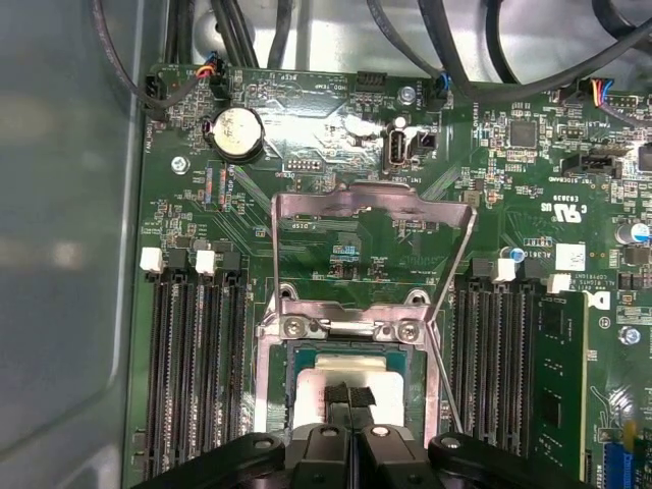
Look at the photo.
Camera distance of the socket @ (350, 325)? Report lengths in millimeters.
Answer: Maybe 166 mm.
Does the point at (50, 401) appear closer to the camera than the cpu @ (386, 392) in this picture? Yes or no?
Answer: Yes.
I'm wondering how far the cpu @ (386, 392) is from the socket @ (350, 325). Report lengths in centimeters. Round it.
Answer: I'd say 3 cm.
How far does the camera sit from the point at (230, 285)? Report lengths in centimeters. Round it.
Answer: Roughly 17 cm from the viewpoint.
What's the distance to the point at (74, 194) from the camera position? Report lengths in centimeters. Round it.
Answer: Somewhere near 13 cm.
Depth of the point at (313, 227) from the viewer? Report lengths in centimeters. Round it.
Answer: It's roughly 17 cm from the lens.
